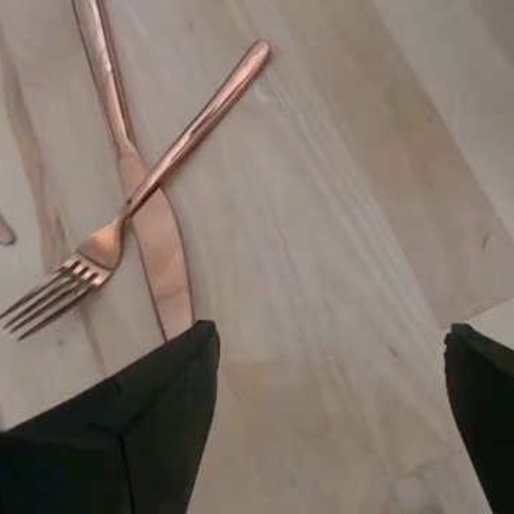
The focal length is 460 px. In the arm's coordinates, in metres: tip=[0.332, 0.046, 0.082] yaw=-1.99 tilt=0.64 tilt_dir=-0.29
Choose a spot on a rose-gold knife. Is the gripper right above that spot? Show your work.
Rose-gold knife: pixel (162, 252)
Spot straight below the gripper: (337, 362)
Error right in the image ≈ -0.079 m
Error up in the image ≈ 0.049 m
Image right, in the arm's axes = (cos(yaw), sin(yaw)) = (cos(-1.99), sin(-1.99)) = (-0.407, -0.913)
Image up, in the arm's axes = (-sin(yaw), cos(yaw)) = (0.913, -0.407)
Move = error right · image right + error up · image up = -0.079 · (-0.407, -0.913) + 0.049 · (0.913, -0.407) = (0.077, 0.052) m
Goal = tip + move = (0.332, 0.046) + (0.077, 0.052) = (0.409, 0.098) m
Length of the move = √(0.077² + 0.052²) = 0.093 m
Lined up (within 0.02 m)? 0.093 ≥ 0.02, so no
